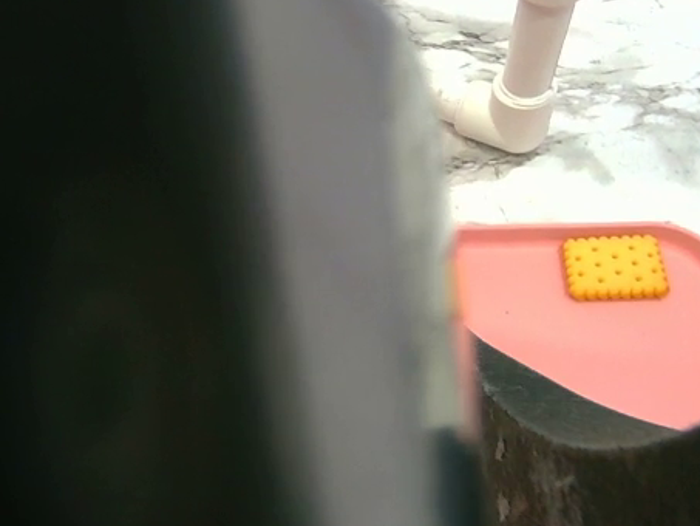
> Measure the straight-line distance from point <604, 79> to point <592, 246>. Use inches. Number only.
5.1
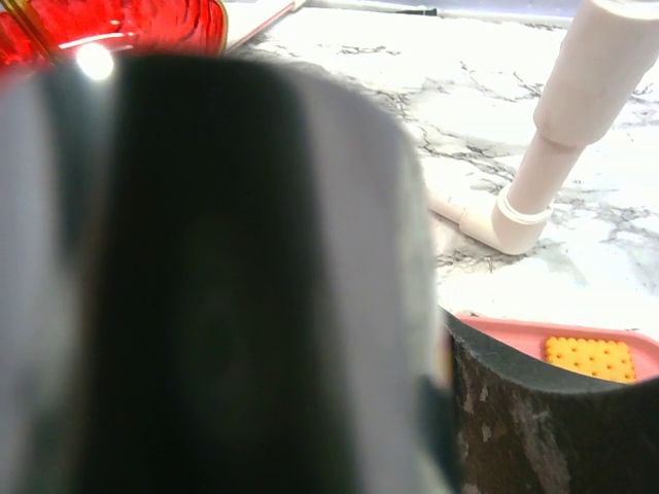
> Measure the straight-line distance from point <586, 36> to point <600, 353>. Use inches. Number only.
6.9
